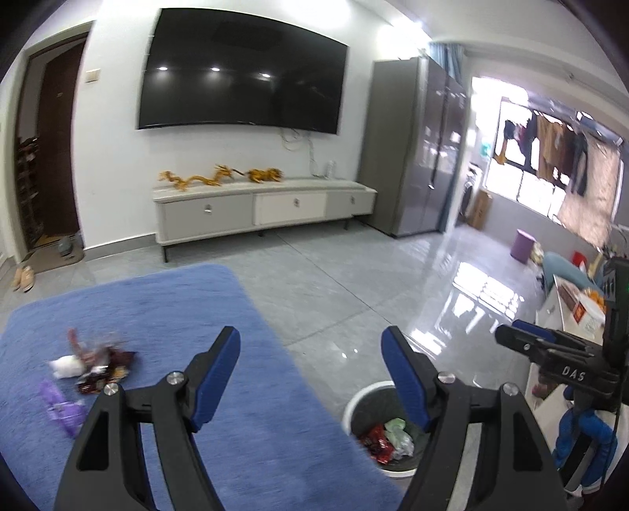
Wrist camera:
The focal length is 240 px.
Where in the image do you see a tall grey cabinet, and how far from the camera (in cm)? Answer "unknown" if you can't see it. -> 416,145, 174 centimetres
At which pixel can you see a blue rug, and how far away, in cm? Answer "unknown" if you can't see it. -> 177,314, 34 centimetres
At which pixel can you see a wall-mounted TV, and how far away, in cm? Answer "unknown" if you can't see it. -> 243,70, 118 centimetres
